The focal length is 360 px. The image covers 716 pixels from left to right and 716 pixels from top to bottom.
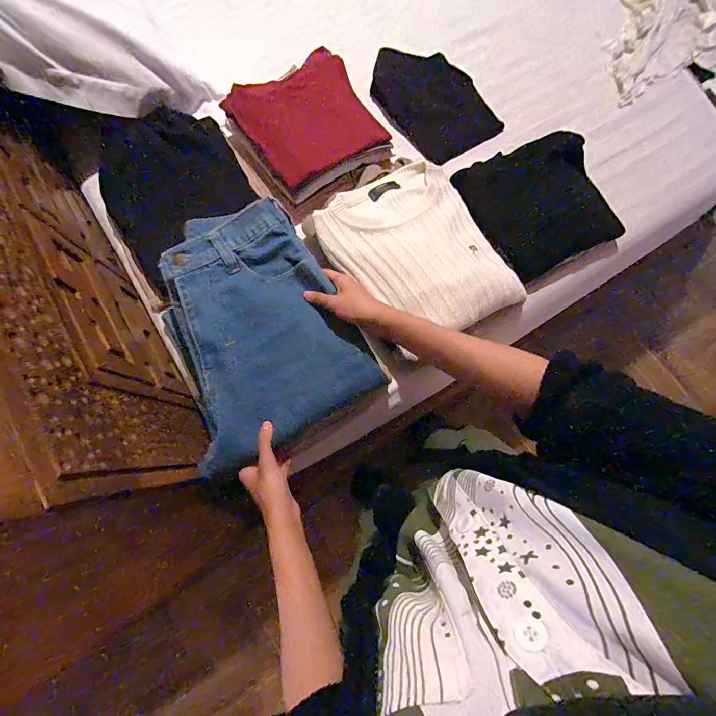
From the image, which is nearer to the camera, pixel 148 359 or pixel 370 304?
pixel 370 304

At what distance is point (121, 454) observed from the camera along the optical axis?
346 millimetres

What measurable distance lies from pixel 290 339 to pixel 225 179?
1.507 ft

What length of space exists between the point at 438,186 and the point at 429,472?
1.479 ft

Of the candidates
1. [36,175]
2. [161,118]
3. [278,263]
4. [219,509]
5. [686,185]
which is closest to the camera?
[219,509]

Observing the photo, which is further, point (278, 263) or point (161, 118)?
point (161, 118)

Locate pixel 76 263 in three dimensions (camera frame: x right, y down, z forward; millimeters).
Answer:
(-379, -127, 490)

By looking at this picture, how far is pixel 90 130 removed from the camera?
23.06 inches

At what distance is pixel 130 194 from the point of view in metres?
0.648

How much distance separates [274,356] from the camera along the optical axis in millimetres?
469

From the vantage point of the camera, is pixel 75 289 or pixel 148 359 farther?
pixel 148 359

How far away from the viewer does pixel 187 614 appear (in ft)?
1.112

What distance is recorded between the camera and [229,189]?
0.742 meters

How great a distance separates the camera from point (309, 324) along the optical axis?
1.567 ft

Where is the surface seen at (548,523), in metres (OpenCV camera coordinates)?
(0.108, 0.094, 0.206)

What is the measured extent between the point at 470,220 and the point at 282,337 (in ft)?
1.212

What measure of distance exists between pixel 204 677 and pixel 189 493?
16.0 cm

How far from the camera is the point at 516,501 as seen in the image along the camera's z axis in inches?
9.04

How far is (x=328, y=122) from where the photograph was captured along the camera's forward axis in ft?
2.092

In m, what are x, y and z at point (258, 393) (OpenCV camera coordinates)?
(-0.126, 0.045, 0.459)

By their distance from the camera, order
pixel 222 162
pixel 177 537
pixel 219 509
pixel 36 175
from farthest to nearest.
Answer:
pixel 222 162
pixel 36 175
pixel 219 509
pixel 177 537

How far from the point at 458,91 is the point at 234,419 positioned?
2.470 feet

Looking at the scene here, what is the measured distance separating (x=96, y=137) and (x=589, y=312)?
1.203m
